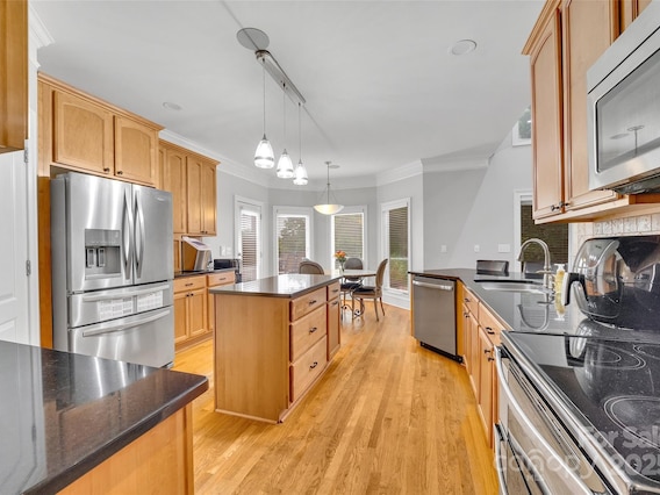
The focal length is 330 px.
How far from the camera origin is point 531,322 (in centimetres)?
141

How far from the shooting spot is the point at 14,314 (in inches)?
66.9

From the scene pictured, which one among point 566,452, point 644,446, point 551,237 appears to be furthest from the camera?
point 551,237

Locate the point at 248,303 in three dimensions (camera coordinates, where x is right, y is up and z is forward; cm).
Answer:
(-58, -40, 228)

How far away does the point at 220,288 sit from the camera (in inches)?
94.2

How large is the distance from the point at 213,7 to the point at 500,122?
3.24 meters

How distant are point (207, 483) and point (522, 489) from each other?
57.0 inches

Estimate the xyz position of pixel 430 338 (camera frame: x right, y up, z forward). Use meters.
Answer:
(1.07, -0.98, 3.50)

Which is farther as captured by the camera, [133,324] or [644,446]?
[133,324]

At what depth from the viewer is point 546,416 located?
0.82 m

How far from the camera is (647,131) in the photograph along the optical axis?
864 millimetres

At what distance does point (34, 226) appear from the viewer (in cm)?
190

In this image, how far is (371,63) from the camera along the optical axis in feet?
8.13

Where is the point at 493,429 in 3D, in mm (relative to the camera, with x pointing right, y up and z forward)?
(873, -975, 1755)

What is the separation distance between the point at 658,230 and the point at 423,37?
1718 millimetres

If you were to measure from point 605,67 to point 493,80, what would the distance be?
2033 mm

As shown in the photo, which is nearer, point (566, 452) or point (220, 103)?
point (566, 452)

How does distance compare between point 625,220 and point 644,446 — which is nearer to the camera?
point 644,446

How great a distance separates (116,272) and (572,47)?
10.8ft

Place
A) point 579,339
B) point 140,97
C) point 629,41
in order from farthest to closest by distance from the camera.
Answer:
point 140,97
point 579,339
point 629,41

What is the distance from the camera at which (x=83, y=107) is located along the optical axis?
2.67 m

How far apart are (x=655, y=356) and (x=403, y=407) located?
5.66 ft

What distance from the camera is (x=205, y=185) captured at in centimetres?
439
